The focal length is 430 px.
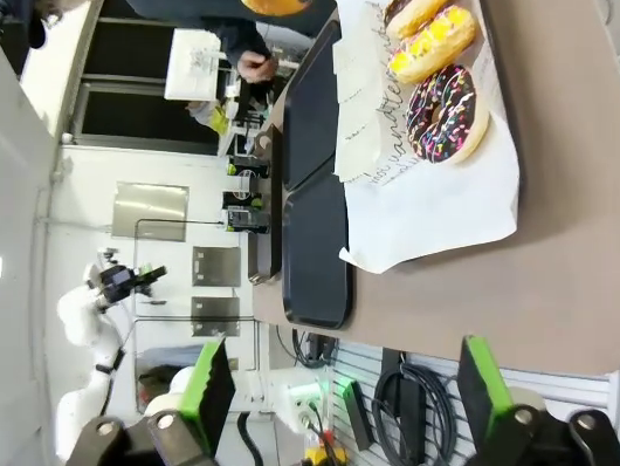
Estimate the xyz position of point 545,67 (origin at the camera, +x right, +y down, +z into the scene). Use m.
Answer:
(0.172, -0.122, 0.264)

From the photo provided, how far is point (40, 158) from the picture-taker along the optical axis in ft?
10.887

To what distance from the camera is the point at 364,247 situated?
1.629 ft

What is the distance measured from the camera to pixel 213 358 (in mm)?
124

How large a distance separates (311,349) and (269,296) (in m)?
0.174

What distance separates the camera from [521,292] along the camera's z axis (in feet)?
0.954

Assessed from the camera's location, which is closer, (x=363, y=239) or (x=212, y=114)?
(x=363, y=239)

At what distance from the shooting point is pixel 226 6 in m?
0.757

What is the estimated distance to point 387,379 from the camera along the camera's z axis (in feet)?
2.368

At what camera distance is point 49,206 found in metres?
3.636

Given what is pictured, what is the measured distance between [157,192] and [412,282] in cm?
388.5

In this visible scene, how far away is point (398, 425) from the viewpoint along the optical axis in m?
0.686

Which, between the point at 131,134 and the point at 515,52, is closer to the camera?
the point at 515,52

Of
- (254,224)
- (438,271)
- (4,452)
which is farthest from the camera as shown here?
(4,452)

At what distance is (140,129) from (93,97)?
2.130 ft

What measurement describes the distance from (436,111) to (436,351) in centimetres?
22.6

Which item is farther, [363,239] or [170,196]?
[170,196]

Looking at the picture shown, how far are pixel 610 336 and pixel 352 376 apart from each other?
0.755 metres

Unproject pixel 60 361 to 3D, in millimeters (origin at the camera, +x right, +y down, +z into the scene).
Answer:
(-2387, 1219, 3470)

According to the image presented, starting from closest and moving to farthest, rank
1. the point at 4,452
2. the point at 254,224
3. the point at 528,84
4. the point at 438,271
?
the point at 528,84
the point at 438,271
the point at 254,224
the point at 4,452

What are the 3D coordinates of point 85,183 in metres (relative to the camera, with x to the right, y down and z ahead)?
(-2.195, -0.479, 3.773)

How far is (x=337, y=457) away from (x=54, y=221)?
3787mm

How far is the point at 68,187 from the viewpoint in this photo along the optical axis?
371.2cm
